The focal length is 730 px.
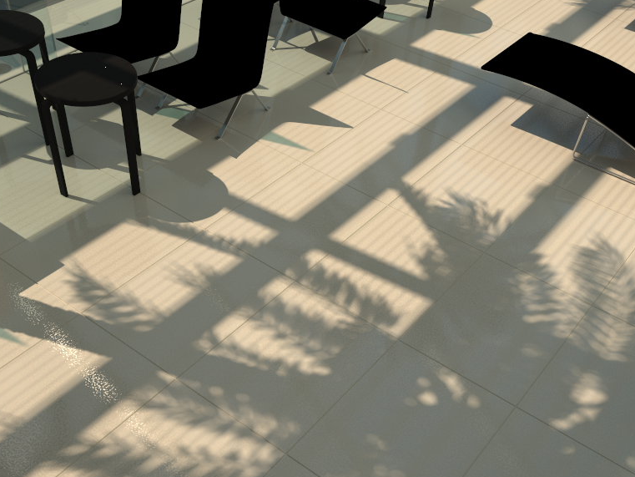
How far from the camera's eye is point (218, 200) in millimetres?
5523

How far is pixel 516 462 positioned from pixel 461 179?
8.82 ft

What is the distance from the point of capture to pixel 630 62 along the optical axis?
7.82 metres

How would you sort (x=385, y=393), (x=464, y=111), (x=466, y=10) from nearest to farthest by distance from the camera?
(x=385, y=393) < (x=464, y=111) < (x=466, y=10)

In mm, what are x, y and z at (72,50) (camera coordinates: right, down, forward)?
(-2274, -1705, 7117)

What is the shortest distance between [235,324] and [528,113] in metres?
3.72

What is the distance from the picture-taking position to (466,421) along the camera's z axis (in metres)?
4.07

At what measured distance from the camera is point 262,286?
4831mm

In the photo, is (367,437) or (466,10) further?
(466,10)

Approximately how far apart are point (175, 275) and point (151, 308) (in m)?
0.35

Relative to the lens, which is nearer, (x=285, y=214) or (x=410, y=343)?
(x=410, y=343)

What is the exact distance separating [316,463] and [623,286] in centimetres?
265

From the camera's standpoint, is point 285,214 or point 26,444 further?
point 285,214

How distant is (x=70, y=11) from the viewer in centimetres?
695

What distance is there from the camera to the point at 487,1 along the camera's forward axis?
8.74 metres

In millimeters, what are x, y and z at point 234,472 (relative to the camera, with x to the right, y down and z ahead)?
(-434, 1218, 3677)

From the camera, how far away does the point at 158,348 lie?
432 cm

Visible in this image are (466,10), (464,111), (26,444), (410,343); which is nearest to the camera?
(26,444)

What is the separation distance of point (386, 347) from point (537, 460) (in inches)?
44.3

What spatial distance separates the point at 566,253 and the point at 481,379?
148cm

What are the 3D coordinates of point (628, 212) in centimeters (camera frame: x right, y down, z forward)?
(239, -18, 580)

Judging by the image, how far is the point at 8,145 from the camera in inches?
231

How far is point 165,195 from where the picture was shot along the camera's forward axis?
5.52 metres
